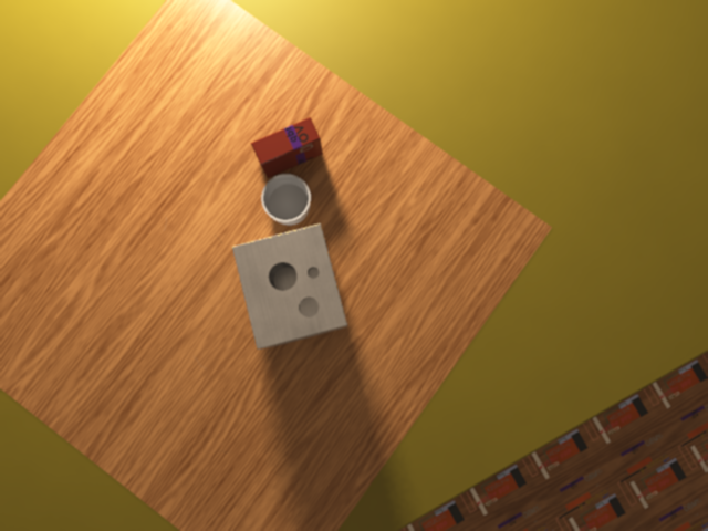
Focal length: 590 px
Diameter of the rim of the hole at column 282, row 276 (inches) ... 0.9 inches
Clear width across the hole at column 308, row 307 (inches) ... 0.6 inches
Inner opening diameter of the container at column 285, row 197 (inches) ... 1.5 inches
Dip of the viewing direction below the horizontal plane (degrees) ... 83°
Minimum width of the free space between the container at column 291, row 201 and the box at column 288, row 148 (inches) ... 0.4 inches
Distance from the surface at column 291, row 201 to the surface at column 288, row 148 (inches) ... 2.1 inches
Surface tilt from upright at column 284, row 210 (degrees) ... 90°
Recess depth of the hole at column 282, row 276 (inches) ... 1.3 inches
